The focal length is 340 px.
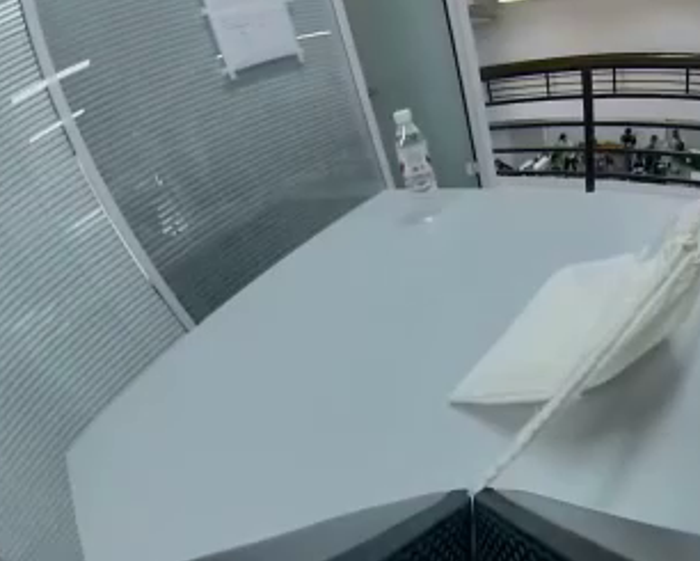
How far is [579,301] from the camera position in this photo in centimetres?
33.1

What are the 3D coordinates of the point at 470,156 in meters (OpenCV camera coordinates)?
(0.791, -0.890, 2.264)

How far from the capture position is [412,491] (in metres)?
0.27

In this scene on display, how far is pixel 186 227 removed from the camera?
45.80 inches

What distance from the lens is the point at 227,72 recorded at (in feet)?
3.78

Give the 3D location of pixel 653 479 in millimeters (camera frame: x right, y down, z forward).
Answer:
(221, 154, 165)

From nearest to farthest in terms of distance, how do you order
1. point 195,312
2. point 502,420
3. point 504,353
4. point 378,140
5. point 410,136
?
1. point 502,420
2. point 504,353
3. point 410,136
4. point 195,312
5. point 378,140

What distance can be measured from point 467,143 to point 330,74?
3.931 feet

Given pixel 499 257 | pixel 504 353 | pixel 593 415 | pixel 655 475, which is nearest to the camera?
pixel 655 475

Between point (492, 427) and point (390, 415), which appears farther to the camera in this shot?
point (390, 415)

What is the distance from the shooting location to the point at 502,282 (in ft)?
1.47

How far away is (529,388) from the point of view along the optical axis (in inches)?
11.14

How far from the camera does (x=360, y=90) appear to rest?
59.31 inches

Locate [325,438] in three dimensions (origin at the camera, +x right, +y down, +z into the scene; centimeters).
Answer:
(-3.3, 16.9, 36.2)

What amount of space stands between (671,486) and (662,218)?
48.4cm

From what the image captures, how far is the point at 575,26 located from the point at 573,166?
10.242ft

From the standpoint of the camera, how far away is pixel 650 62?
1303 millimetres

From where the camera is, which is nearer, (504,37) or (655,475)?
(655,475)

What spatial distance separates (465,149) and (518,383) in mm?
2272

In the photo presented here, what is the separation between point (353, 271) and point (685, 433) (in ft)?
1.89

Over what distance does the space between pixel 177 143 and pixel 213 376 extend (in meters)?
0.86

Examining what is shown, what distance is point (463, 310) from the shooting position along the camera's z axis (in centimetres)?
43.3
